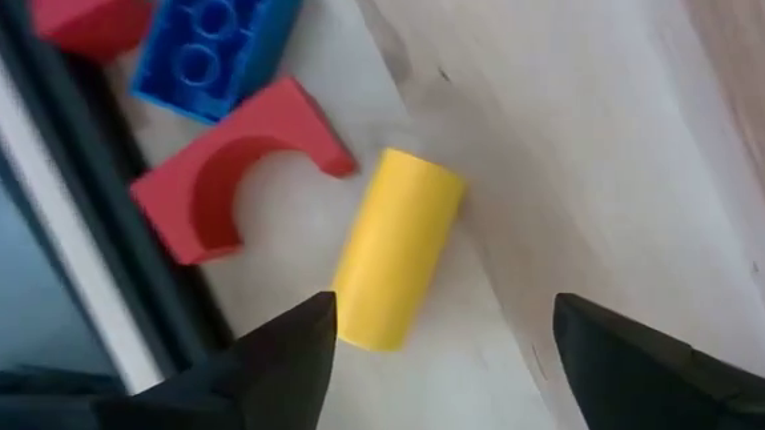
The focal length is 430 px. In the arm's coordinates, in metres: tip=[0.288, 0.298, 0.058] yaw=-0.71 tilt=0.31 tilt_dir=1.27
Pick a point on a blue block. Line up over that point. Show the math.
Blue block: pixel (220, 33)
Going straight down, the gripper lands at: (451, 275)
Error right in the picture ≈ -0.075 m
Error up in the picture ≈ 0.082 m
Picture right, in the arm's axes = (cos(yaw), sin(yaw)) = (cos(-0.71), sin(-0.71)) = (0.758, -0.652)
Picture up, in the arm's axes = (-sin(yaw), cos(yaw)) = (0.652, 0.758)
Move = error right × picture right + error up × picture up = -0.075 × (0.758, -0.652) + 0.082 × (0.652, 0.758) = (-0.003, 0.111) m
Goal = tip + move = (0.288, 0.298) + (-0.003, 0.111) = (0.285, 0.409) m
Length of the move = √((-0.003)² + 0.111²) = 0.111 m
Lined up before the move (within 0.02 m)? 0.111 ≥ 0.02, so no
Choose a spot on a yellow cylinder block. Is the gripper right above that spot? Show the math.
Yellow cylinder block: pixel (409, 209)
Going straight down, the gripper lands at: (451, 275)
Error right in the picture ≈ -0.012 m
Error up in the picture ≈ 0.025 m
Picture right, in the arm's axes = (cos(yaw), sin(yaw)) = (cos(-0.71), sin(-0.71)) = (0.758, -0.652)
Picture up, in the arm's axes = (-sin(yaw), cos(yaw)) = (0.652, 0.758)
Move = error right × picture right + error up × picture up = -0.012 × (0.758, -0.652) + 0.025 × (0.652, 0.758) = (0.007, 0.027) m
Goal = tip + move = (0.288, 0.298) + (0.007, 0.027) = (0.295, 0.325) m
Length of the move = √(0.007² + 0.027²) = 0.028 m
Lined up (within 0.02 m)? 0.028 ≥ 0.02, so no
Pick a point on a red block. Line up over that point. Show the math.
Red block: pixel (184, 193)
Going straight down, the gripper lands at: (451, 275)
Error right in the picture ≈ -0.081 m
Error up in the picture ≈ 0.030 m
Picture right, in the arm's axes = (cos(yaw), sin(yaw)) = (cos(-0.71), sin(-0.71)) = (0.758, -0.652)
Picture up, in the arm's axes = (-sin(yaw), cos(yaw)) = (0.652, 0.758)
Move = error right × picture right + error up × picture up = -0.081 × (0.758, -0.652) + 0.030 × (0.652, 0.758) = (-0.042, 0.076) m
Goal = tip + move = (0.288, 0.298) + (-0.042, 0.076) = (0.246, 0.374) m
Length of the move = √((-0.042)² + 0.076²) = 0.087 m
Lined up before the move (within 0.02 m)? 0.087 ≥ 0.02, so no
